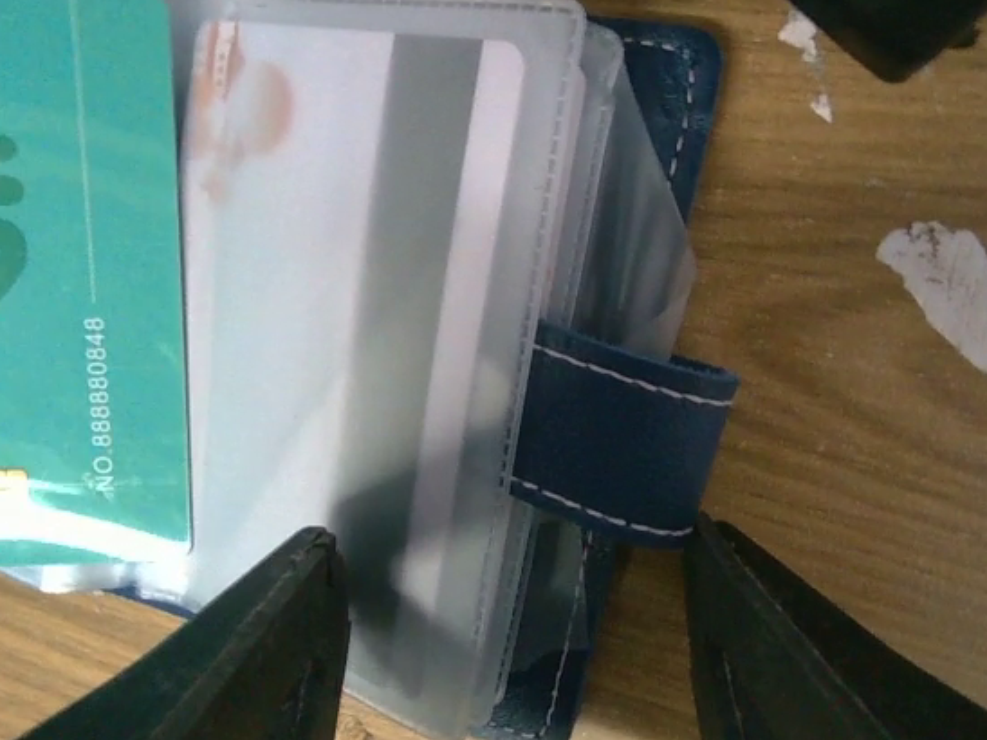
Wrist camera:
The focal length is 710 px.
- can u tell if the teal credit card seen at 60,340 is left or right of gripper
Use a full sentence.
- To center on the teal credit card seen at 60,340, the arm must translate left.
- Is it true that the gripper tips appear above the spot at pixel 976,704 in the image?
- Yes.
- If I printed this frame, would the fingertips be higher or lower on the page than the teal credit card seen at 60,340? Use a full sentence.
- In the frame, the fingertips appear lower than the teal credit card seen at 60,340.
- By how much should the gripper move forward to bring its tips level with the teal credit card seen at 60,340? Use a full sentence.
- Only counting the approach direction, the teal credit card seen at 60,340 is forward of the fingertip plane by 0.020 m.
